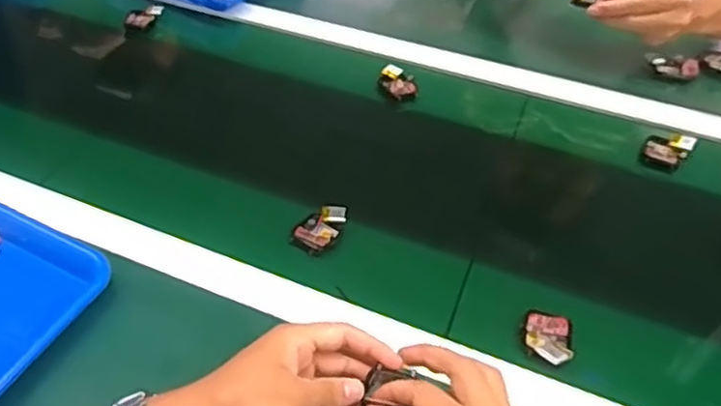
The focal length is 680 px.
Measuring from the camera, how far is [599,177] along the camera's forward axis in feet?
3.99

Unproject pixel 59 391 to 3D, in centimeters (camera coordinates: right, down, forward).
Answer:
(-23.3, 14.6, 48.1)

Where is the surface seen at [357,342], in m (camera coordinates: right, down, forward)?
(-0.005, 0.095, 0.459)

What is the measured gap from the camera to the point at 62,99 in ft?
7.17

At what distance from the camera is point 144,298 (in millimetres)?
534

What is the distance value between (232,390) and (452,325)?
22.2cm

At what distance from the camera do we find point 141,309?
532 mm

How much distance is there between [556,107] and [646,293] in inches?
17.70

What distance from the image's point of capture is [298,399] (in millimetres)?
415

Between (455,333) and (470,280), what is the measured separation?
0.186ft

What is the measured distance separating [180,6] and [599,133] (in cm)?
58.1

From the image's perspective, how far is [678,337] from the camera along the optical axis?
1.22 metres

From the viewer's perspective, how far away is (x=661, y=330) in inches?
48.11

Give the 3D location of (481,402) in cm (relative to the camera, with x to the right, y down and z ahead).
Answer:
(6.8, 12.0, 41.5)

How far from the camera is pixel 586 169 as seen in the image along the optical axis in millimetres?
1210

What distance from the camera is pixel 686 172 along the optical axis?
2.541ft
